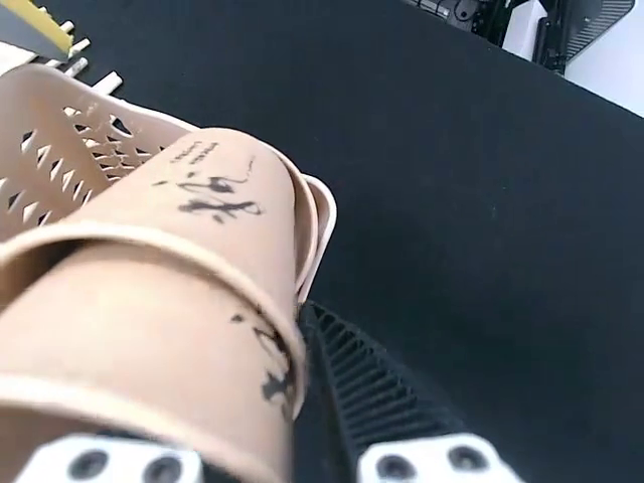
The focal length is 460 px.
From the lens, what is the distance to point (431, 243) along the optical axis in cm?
34.8

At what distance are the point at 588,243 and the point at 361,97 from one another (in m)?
0.216

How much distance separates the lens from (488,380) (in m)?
0.334

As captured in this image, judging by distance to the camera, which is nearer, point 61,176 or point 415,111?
point 61,176

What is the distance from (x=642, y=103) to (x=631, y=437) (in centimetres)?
53.9

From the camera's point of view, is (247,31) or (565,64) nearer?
(247,31)

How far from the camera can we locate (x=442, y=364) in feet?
1.087

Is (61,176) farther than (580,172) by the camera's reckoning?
No

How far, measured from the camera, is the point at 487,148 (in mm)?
373

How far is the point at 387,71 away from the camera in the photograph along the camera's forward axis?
1.230 feet

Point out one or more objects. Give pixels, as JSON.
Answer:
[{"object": "nested paper cups", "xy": [180, 281]}]

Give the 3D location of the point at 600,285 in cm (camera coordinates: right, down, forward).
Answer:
(22.4, 4.0, 36.2)

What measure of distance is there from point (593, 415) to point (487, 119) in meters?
0.241

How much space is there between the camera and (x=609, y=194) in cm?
38.0

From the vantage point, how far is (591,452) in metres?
0.334

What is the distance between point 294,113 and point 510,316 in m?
0.226

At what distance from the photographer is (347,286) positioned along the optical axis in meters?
0.332

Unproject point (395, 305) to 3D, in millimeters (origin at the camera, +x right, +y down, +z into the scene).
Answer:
(58, 52, 335)
